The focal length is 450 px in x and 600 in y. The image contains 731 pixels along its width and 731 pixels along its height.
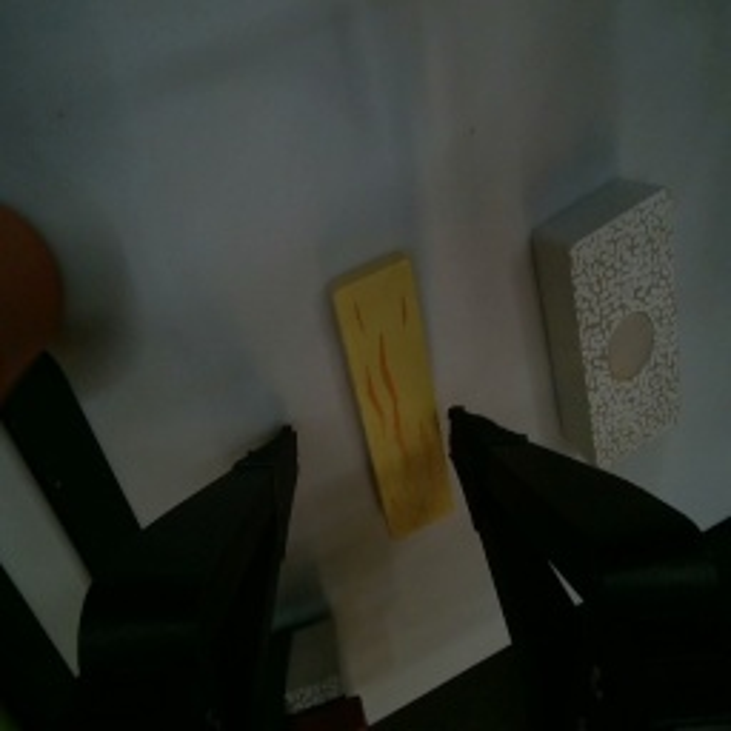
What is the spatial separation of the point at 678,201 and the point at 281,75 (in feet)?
0.434

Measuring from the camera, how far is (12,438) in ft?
0.438

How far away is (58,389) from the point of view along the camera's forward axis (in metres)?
0.132

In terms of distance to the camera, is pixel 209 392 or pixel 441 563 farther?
pixel 441 563

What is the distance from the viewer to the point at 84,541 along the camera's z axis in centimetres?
14.7

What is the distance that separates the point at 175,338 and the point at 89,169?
40 mm

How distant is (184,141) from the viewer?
120 mm

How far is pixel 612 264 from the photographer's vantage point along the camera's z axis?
134 millimetres

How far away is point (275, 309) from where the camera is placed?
0.450 feet

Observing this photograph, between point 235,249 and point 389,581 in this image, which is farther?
point 389,581

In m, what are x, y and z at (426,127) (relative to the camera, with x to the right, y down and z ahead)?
(0.017, -0.053, 0.129)

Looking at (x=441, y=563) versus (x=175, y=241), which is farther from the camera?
(x=441, y=563)

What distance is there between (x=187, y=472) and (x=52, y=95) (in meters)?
0.087

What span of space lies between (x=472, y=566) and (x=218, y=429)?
108mm

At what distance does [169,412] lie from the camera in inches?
5.53

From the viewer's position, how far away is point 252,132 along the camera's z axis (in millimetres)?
122

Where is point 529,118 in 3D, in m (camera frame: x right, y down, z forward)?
(0.049, -0.056, 0.133)

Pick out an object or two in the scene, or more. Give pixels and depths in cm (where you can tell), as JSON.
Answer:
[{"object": "white mat", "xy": [229, 172], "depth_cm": 12.4}, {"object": "egg", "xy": [392, 392]}, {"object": "rice", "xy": [615, 321], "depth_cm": 14.0}]
